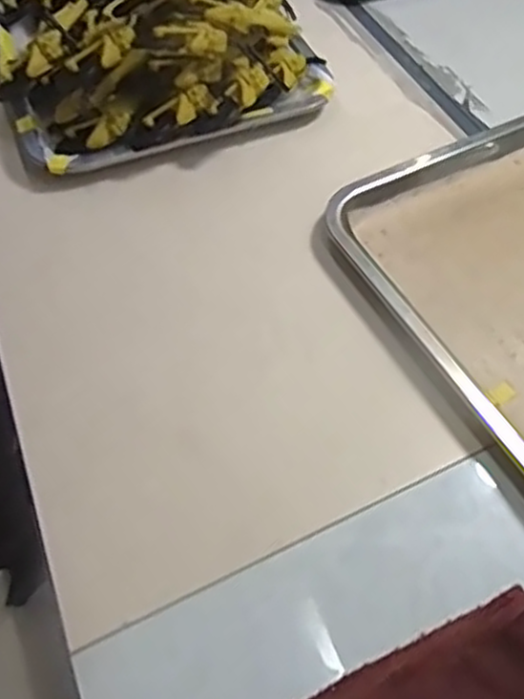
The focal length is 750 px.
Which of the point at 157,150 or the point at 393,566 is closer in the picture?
the point at 393,566

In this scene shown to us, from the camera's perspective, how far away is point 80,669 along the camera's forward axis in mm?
396

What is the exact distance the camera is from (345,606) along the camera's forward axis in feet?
1.331

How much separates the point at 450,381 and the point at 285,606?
0.166 m

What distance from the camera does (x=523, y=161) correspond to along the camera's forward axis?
1.936 feet

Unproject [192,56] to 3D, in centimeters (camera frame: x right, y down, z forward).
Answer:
(-5.5, -22.7, 56.2)

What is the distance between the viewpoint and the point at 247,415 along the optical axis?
474 mm

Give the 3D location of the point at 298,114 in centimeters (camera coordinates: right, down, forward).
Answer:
(3.0, -20.0, 61.6)

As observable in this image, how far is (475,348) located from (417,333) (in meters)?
0.039

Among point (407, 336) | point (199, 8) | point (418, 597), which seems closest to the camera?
point (418, 597)

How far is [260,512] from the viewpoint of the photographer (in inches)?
17.25

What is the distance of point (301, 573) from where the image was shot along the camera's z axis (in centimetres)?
41.7

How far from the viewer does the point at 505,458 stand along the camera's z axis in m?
0.446

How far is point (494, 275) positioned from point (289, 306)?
150 millimetres

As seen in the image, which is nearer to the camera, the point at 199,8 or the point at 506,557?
the point at 506,557

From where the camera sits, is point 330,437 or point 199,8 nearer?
point 330,437

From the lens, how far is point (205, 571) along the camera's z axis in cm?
42.2

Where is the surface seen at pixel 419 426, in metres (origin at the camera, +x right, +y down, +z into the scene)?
(0.096, 0.045, 0.461)

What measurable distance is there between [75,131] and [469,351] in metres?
0.347

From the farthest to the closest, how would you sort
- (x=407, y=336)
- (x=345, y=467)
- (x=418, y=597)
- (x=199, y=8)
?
(x=199, y=8) → (x=407, y=336) → (x=345, y=467) → (x=418, y=597)

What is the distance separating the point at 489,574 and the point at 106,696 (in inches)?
7.68

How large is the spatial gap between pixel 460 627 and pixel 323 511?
0.092 m

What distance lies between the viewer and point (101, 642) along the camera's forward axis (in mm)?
403
